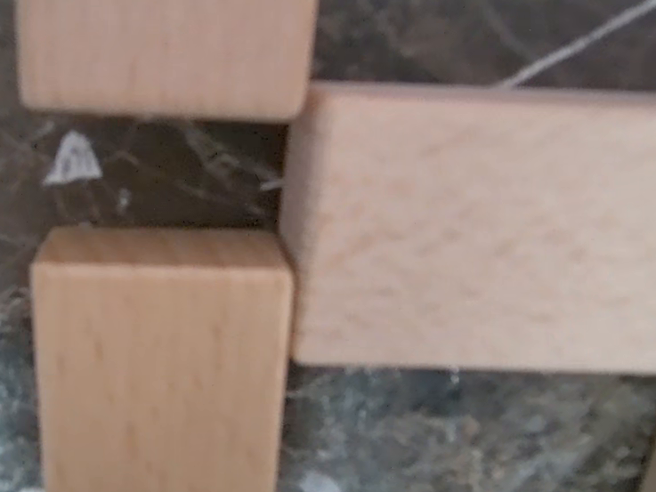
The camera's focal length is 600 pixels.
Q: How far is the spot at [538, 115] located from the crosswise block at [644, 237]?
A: The distance is about 20 mm.
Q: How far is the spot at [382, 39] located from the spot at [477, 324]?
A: The distance is about 33 mm.
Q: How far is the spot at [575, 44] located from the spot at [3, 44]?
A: The distance is about 69 mm.
